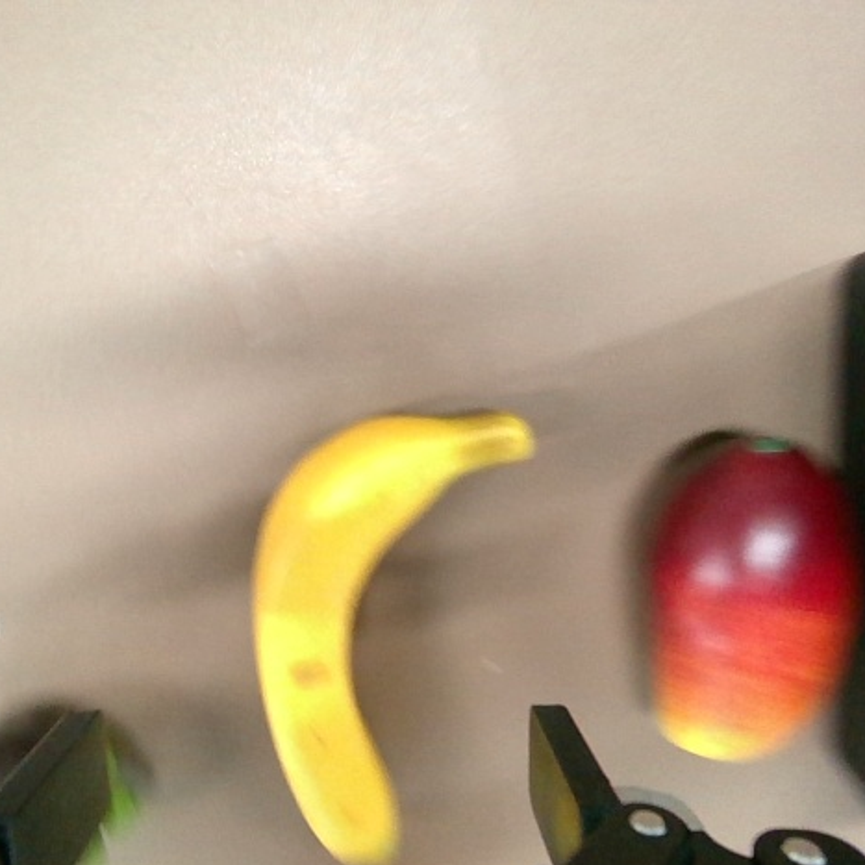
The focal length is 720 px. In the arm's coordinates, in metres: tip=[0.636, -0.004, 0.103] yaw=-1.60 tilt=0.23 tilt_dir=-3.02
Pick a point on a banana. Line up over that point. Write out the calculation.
Banana: pixel (326, 632)
Spot straight below the gripper: (326, 573)
Gap right in the picture ≈ -0.001 m
Gap up in the picture ≈ -0.023 m
Picture right, in the arm's axes = (cos(yaw), sin(yaw)) = (cos(-1.60), sin(-1.60)) = (-0.029, -1.000)
Picture up, in the arm's axes = (-sin(yaw), cos(yaw)) = (1.000, -0.029)
Move = gap right · picture right + gap up · picture up = -0.001 · (-0.029, -1.000) + (-0.023) · (1.000, -0.029) = (-0.023, 0.002) m
New position = tip + move = (0.636, -0.004) + (-0.023, 0.002) = (0.613, -0.002) m
Distance to move = √((-0.023)² + 0.002²) = 0.023 m
Lined up before the move (within 0.02 m)? 0.023 ≥ 0.02, so no
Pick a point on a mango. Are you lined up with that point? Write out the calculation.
Mango: pixel (751, 597)
Spot straight below the gripper: (326, 573)
Gap right in the picture ≈ 0.133 m
Gap up in the picture ≈ -0.006 m
Picture right, in the arm's axes = (cos(yaw), sin(yaw)) = (cos(-1.60), sin(-1.60)) = (-0.029, -1.000)
Picture up, in the arm's axes = (-sin(yaw), cos(yaw)) = (1.000, -0.029)
Move = gap right · picture right + gap up · picture up = 0.133 · (-0.029, -1.000) + (-0.006) · (1.000, -0.029) = (-0.010, -0.133) m
New position = tip + move = (0.636, -0.004) + (-0.010, -0.133) = (0.626, -0.137) m
Distance to move = √((-0.010)² + (-0.133)²) = 0.133 m
Lined up (within 0.02 m)? 0.133 ≥ 0.02, so no
